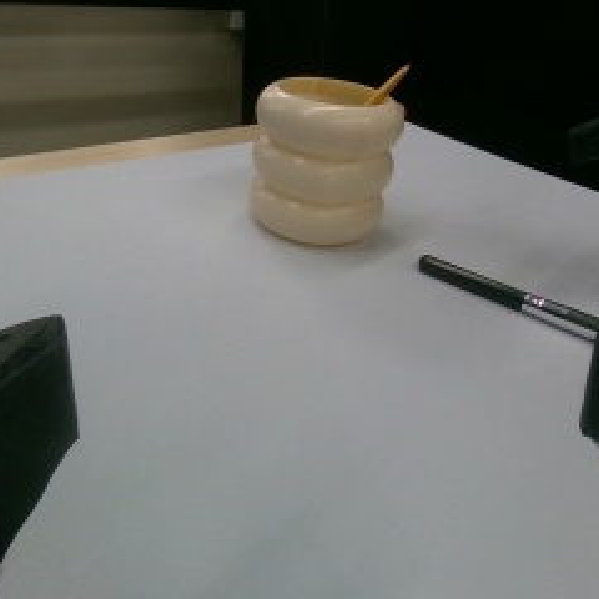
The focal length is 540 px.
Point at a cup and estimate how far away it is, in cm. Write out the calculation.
Pixel: (323, 165)
Edges: (252, 154), (393, 169)
Apparent span = sqrt((393 - 252)^2 + (169 - 154)^2) = 142 px
Real span: about 10.0 cm
Distance from the camera = focal length * real span / apparent span = 540 * 10.0 / 142 = 38.0 cm
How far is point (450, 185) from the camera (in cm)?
52.8
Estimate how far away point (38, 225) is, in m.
0.373
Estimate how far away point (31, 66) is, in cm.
144.1
